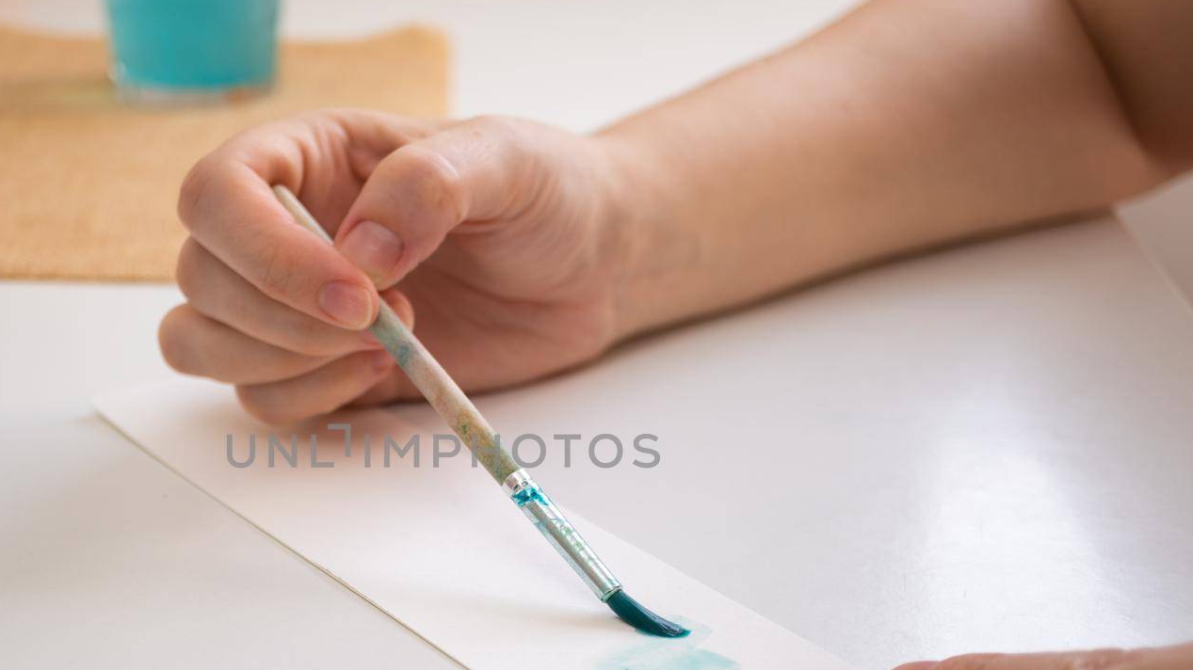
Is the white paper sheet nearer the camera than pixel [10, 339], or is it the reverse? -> Comparing how far the white paper sheet and pixel [10, 339] are from the camera, the nearer is the white paper sheet.
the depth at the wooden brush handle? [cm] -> The estimated depth of the wooden brush handle from the camera is 38.5 cm.
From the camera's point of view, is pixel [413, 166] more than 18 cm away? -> yes
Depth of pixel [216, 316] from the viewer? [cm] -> Pixel [216, 316] lies at roughly 40.3 cm from the camera.
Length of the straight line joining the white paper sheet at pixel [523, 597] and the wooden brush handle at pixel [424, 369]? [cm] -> Straight-line distance, the white paper sheet at pixel [523, 597] to the wooden brush handle at pixel [424, 369]: 5.0 cm.
